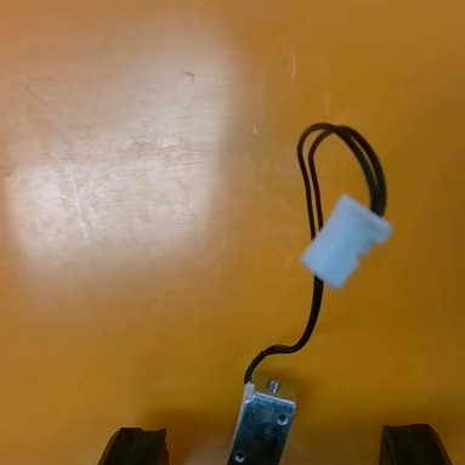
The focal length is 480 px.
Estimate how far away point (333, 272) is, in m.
0.10
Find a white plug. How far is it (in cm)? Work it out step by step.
Pixel: (351, 231)
Endpoints: (323, 281), (369, 210)
Apparent size = √((369 − 323)² + (281 − 210)²) = 85 px
Real size ≈ 1.8 cm
Depth = focal length × real size / apparent size = 480 × 1.8 / 85 = 10.2 cm
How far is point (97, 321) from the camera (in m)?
0.11
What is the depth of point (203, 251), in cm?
10.4
